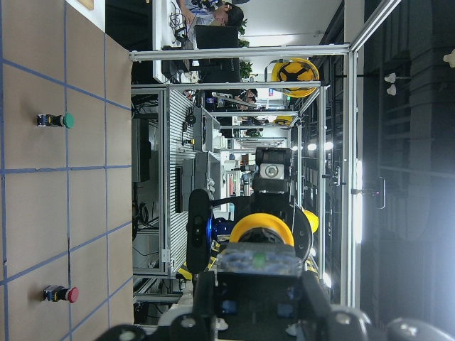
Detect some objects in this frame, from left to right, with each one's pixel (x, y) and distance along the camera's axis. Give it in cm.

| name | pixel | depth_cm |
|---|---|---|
| green push button | [68, 118] | 84.0 |
| red push button | [73, 293] | 84.0 |
| yellow hard hat | [272, 222] | 19.3 |

